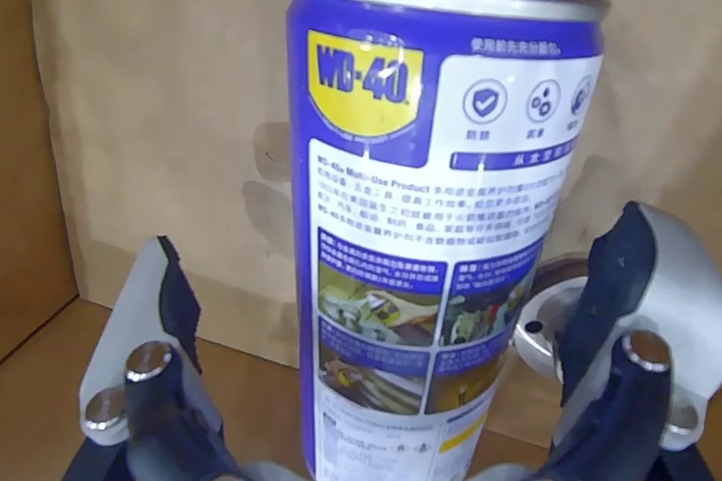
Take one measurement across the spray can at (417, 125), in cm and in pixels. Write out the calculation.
Physical size ≈ 5.4 cm
Edge pixels: (291, 125), (581, 125)
Apparent size = 581 − 291 = 290 px
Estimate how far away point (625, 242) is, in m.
0.096
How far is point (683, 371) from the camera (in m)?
0.078
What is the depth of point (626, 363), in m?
0.074
